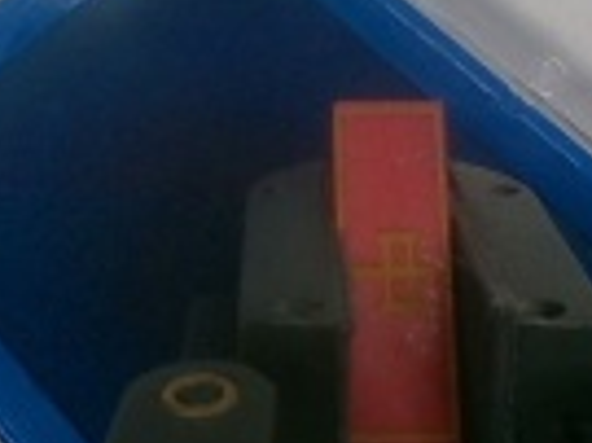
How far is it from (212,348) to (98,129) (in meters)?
0.062

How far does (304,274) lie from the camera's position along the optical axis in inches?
3.34

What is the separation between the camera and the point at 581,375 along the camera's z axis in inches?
2.97

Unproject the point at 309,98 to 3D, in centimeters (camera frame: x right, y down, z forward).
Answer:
(0.2, -1.8, 13.5)

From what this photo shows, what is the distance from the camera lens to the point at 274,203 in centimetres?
9.9

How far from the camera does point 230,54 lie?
138 millimetres

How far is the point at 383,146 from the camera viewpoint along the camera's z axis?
0.095 metres

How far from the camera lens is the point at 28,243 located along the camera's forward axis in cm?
13.0

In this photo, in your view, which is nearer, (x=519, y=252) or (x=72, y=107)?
(x=519, y=252)

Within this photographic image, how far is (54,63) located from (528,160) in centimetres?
6.9

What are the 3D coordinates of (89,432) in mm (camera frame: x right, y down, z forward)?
(-26, 27, 121)

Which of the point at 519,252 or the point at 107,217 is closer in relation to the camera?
the point at 519,252

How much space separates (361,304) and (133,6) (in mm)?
72

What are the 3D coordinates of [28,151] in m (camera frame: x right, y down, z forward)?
(-0.038, -0.010, 0.135)

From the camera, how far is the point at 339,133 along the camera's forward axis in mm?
96

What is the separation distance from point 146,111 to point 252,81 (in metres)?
0.016

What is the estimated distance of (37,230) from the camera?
131mm

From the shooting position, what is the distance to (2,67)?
139mm

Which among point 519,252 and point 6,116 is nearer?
point 519,252
